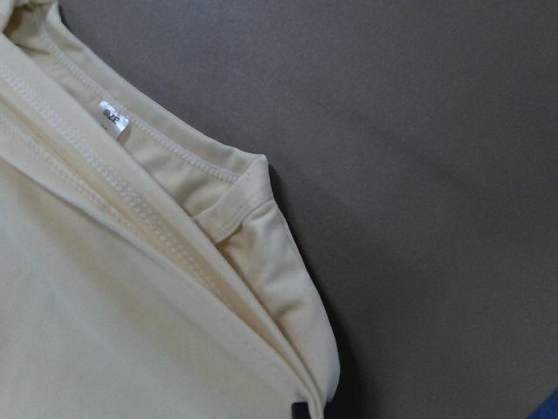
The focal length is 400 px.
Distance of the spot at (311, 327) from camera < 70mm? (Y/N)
N
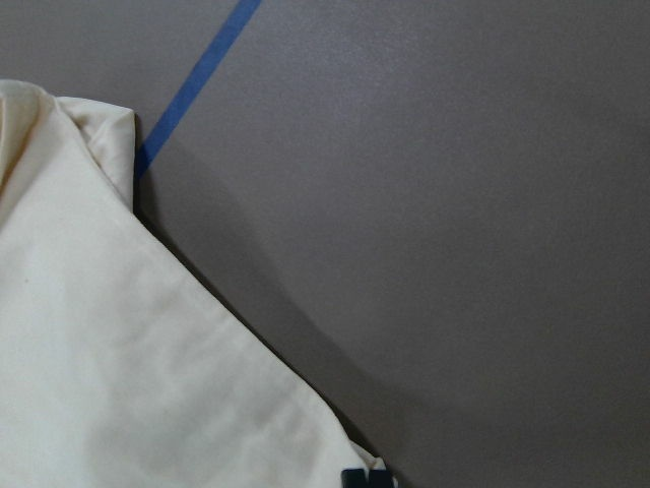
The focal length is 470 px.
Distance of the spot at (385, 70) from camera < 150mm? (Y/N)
N
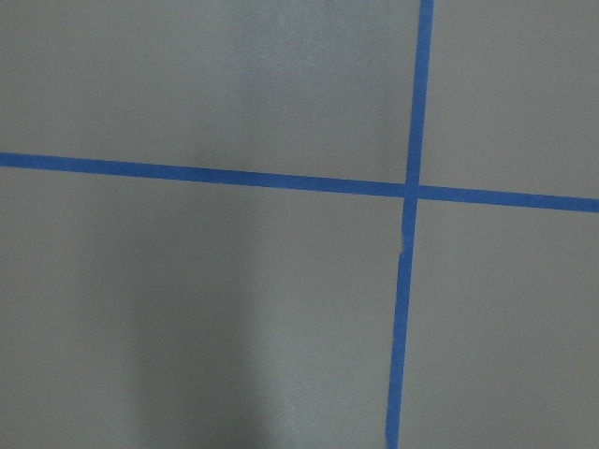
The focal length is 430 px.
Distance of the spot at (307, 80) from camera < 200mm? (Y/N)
N
